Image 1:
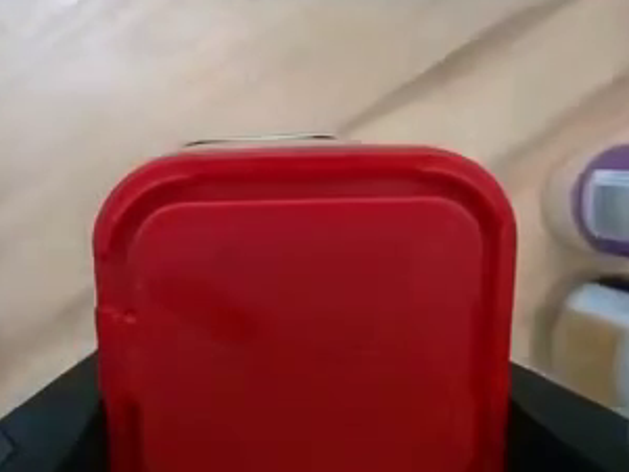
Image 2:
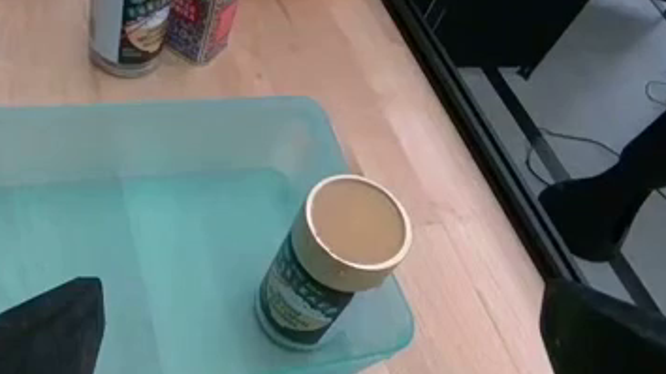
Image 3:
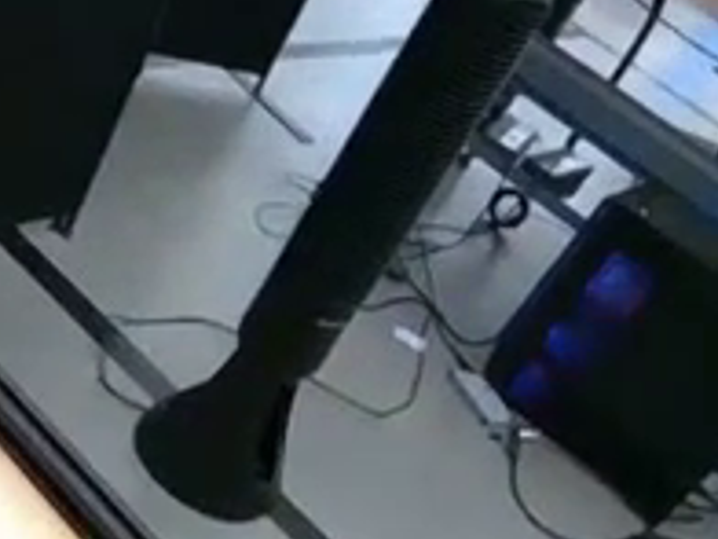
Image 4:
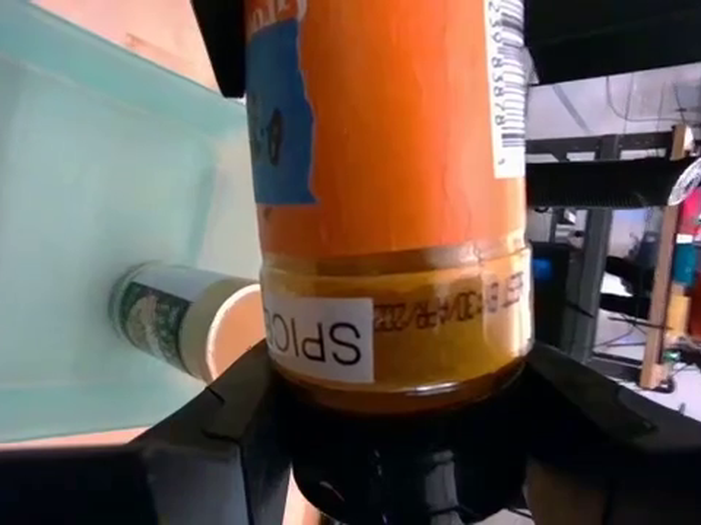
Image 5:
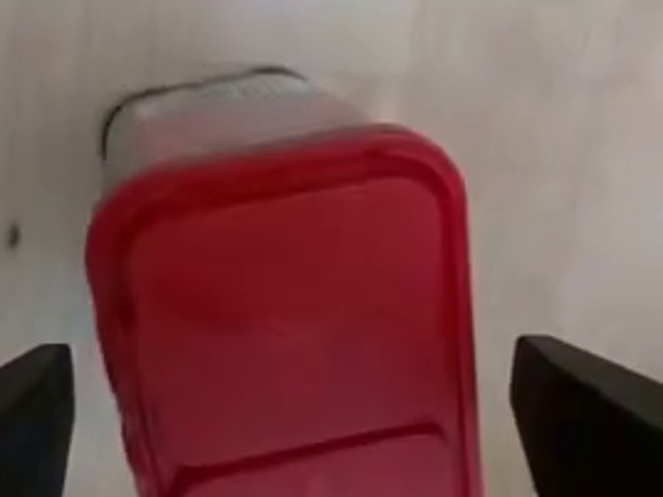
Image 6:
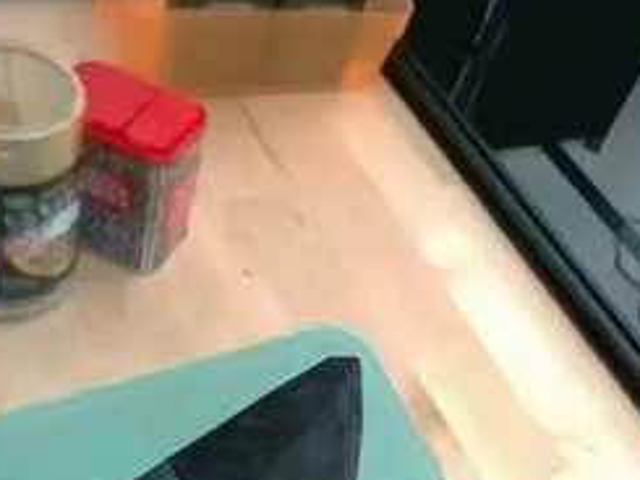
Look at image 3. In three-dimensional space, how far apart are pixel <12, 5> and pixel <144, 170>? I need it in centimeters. Taking depth into account, pixel <12, 5> and pixel <144, 170> are 88.3 centimeters apart.
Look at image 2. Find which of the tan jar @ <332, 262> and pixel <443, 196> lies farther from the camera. Between the tan jar @ <332, 262> and pixel <443, 196>, the greater distance from the camera belongs to pixel <443, 196>.
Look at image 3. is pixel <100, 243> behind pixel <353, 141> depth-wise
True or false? true
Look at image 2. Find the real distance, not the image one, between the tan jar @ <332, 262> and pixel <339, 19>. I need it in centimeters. The distance separating the tan jar @ <332, 262> and pixel <339, 19> is roughly 36.1 centimeters.
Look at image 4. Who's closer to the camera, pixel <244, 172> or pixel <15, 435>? Of pixel <244, 172> and pixel <15, 435>, the camera is closer to pixel <15, 435>.
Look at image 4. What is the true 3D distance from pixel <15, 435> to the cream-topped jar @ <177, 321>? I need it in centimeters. Going straight from pixel <15, 435> to the cream-topped jar @ <177, 321> covers 12.2 centimeters.
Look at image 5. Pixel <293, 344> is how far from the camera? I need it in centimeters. Along the camera's viewing axis, pixel <293, 344> is 9.9 centimeters out.
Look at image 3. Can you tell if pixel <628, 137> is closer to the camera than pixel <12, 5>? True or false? false
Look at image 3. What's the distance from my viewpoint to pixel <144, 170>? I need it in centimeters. The range from the camera to pixel <144, 170> is 261.7 centimeters.
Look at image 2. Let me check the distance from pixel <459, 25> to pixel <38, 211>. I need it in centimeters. A string stretched from pixel <459, 25> to pixel <38, 211> would measure 162.7 centimeters.
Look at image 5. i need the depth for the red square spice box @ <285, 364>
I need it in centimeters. In camera coordinates, the red square spice box @ <285, 364> has a depth of 9.9 centimeters.
